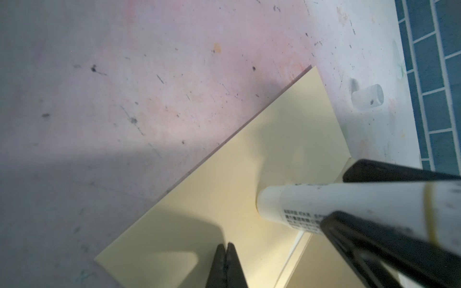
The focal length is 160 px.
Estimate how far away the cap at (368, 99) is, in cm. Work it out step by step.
Real span: about 2.5 cm
Endpoints: (364, 88), (371, 108)
Span in pixels = sqrt((371 - 364)^2 + (108 - 88)^2) = 21 px
Distance from the camera = focal length * real span / span in pixels = 160 * 2.5 / 21 = 19.0 cm
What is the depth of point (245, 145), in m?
0.12
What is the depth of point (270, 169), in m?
0.12
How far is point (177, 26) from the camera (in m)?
0.10
